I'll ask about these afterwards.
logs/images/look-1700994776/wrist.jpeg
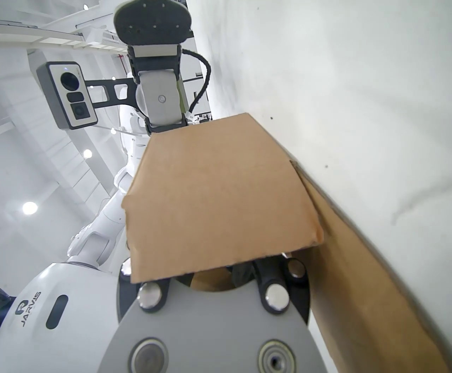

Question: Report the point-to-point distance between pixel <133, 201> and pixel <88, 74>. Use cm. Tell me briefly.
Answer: Approximately 722 centimetres.

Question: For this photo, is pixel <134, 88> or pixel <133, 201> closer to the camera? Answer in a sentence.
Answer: It looks like pixel <133, 201> is nearer.

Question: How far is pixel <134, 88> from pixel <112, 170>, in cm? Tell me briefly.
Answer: About 598 centimetres.

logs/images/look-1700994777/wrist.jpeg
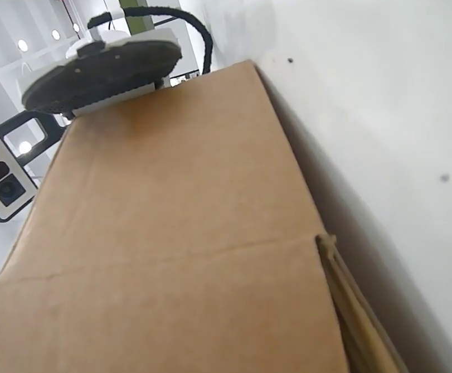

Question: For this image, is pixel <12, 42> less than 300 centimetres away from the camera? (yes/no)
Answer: No

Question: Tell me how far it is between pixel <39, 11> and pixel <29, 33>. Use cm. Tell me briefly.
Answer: Roughly 81 centimetres.

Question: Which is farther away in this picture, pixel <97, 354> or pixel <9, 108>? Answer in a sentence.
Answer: The more distant is pixel <9, 108>.

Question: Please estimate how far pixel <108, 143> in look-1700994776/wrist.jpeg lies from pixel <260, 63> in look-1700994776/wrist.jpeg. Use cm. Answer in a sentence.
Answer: I'd say 653 centimetres.

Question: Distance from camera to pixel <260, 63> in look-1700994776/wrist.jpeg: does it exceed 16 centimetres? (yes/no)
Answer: No

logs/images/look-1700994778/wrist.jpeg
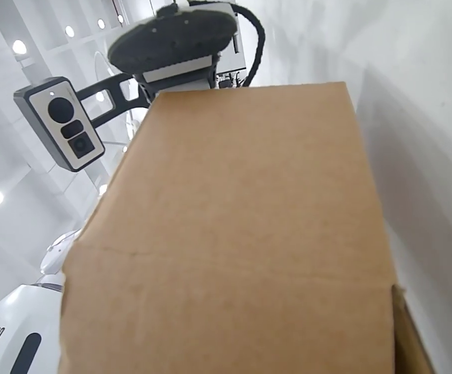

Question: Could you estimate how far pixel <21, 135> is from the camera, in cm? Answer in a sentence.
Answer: It's roughly 392 centimetres from the lens.

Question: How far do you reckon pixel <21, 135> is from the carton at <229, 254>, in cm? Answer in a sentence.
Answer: I'd say 542 centimetres.

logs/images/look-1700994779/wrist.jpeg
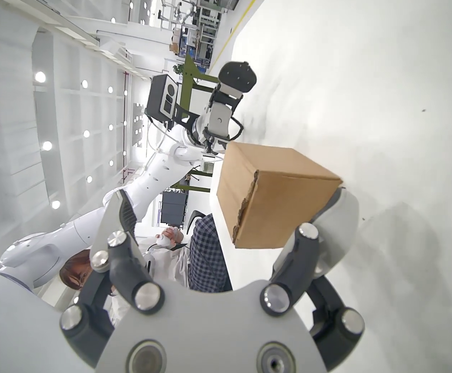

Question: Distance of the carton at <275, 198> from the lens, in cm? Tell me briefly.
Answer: Approximately 14 centimetres.

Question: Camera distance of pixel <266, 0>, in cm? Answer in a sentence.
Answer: It's about 30 centimetres away.

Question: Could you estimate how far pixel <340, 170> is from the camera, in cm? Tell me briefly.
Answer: 15 centimetres.

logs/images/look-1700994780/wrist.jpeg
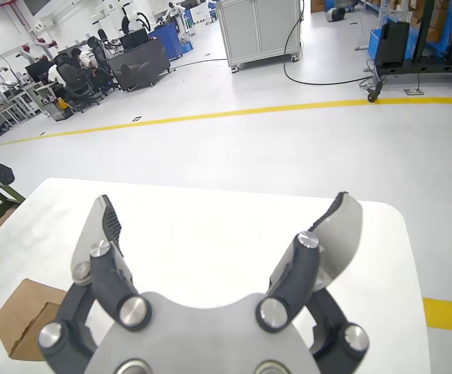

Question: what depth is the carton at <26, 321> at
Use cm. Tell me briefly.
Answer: 21 centimetres from the camera.

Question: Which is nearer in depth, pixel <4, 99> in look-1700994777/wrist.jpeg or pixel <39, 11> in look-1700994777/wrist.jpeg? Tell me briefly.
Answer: Looks like pixel <4, 99> in look-1700994777/wrist.jpeg.

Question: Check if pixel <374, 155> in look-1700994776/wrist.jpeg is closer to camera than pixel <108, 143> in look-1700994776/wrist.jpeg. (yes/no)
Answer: Yes

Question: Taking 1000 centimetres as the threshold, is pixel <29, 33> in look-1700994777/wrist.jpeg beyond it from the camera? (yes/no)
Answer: No

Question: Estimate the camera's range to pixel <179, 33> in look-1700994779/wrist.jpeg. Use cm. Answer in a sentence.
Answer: I'd say 416 centimetres.

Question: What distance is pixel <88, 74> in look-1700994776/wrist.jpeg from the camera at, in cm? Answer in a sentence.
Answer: It's about 501 centimetres away.

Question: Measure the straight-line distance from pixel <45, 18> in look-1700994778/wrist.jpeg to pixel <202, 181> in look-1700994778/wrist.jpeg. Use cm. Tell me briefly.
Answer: 669 centimetres

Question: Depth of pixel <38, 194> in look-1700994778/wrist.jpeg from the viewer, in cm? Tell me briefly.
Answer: 425 centimetres, roughly.

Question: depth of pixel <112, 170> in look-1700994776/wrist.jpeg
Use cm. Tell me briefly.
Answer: 524 centimetres, roughly.

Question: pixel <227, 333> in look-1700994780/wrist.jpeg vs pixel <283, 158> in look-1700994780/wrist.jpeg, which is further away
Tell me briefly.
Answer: Pixel <283, 158> in look-1700994780/wrist.jpeg, I'd say.

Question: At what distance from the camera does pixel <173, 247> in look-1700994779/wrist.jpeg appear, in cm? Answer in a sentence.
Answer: It's 94 centimetres away.

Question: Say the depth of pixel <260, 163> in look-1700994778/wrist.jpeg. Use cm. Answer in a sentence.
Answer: I'd estimate 7 centimetres.

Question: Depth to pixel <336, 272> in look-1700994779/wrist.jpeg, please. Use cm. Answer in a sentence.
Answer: Its depth is about 14 centimetres.

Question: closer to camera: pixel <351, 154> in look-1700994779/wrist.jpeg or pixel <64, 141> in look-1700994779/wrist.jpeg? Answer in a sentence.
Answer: The nearer one is pixel <351, 154> in look-1700994779/wrist.jpeg.

